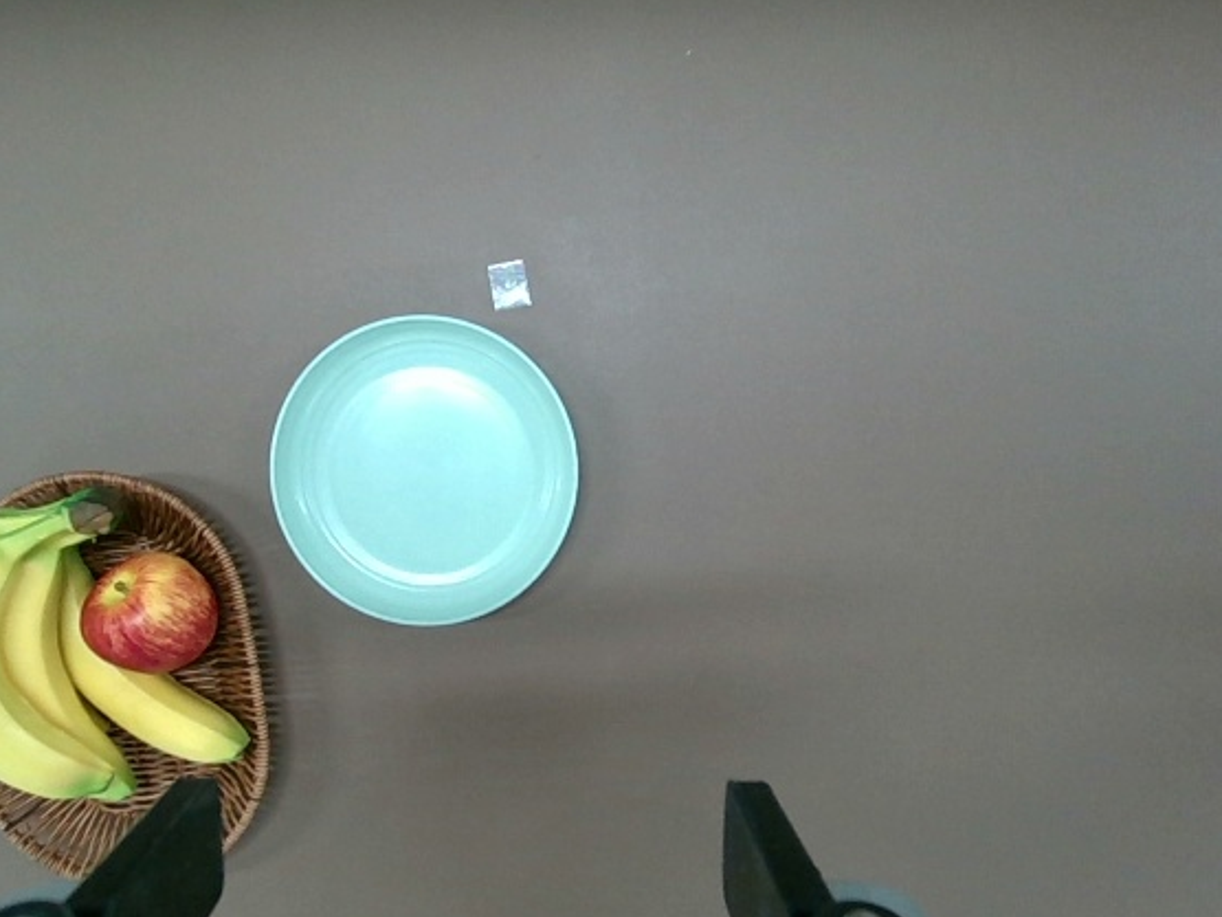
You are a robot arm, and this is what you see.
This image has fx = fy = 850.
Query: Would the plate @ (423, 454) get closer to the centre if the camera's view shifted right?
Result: no
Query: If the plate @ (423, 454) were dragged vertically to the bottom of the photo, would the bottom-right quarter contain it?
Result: no
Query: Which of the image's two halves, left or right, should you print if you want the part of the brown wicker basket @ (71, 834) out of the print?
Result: right
